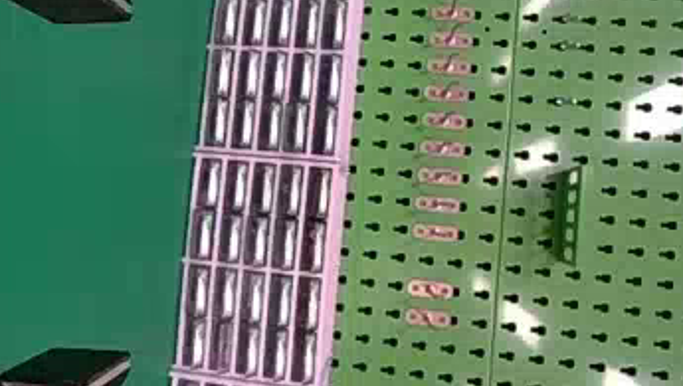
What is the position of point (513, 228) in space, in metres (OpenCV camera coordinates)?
(0.298, 0.062, 0.738)

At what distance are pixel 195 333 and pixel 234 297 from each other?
8.0 cm

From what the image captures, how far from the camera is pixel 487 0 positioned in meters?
0.761

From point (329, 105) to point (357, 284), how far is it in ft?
1.062

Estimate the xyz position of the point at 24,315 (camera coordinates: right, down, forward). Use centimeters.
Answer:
(-27.2, 10.5, 36.5)

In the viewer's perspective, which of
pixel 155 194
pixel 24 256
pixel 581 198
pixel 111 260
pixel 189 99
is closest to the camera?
pixel 24 256

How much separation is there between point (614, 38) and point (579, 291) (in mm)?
444

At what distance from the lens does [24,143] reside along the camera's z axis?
348 millimetres

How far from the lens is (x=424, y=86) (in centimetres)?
76.7

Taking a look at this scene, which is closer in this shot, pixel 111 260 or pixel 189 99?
pixel 111 260

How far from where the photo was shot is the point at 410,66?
77.8cm

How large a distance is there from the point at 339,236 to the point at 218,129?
26.9 cm

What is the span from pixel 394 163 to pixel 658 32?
507mm

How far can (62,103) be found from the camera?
382 millimetres

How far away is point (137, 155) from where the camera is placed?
504mm

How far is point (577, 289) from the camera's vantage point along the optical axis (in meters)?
0.720

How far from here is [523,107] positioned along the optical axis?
0.745 m

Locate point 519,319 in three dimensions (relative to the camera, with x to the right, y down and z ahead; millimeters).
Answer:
(304, 216, 729)

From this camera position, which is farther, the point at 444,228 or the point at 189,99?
the point at 444,228

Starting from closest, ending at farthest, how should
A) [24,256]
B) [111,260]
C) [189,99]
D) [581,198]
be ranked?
[24,256] → [111,260] → [189,99] → [581,198]

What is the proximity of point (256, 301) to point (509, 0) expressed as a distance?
0.673 m

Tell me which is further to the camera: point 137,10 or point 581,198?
point 581,198

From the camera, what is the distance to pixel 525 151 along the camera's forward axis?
744mm
